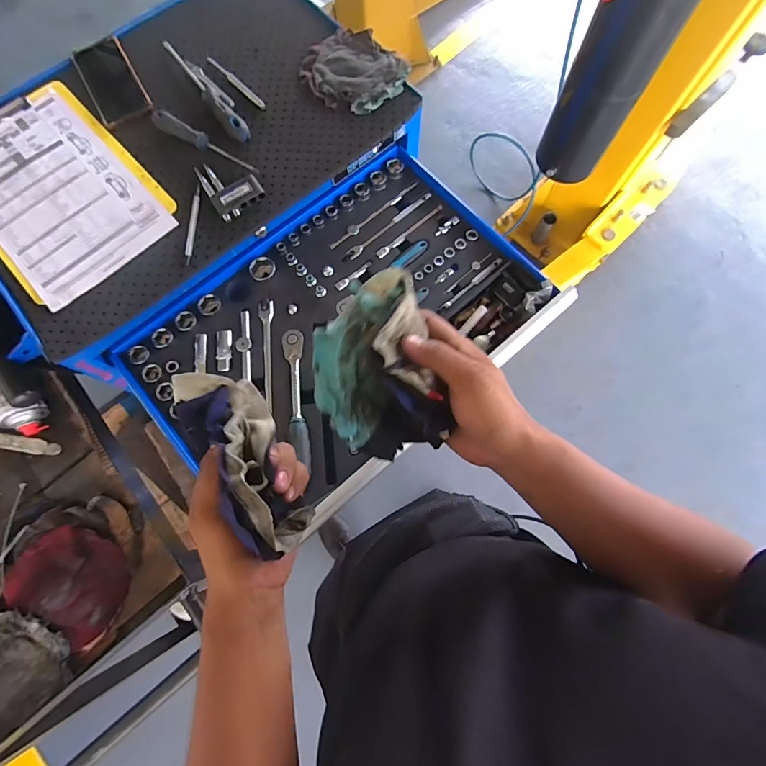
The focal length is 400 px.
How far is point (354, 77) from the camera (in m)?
0.654
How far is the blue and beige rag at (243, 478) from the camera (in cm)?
30.8
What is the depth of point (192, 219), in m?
0.595
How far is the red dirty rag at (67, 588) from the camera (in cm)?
61.2
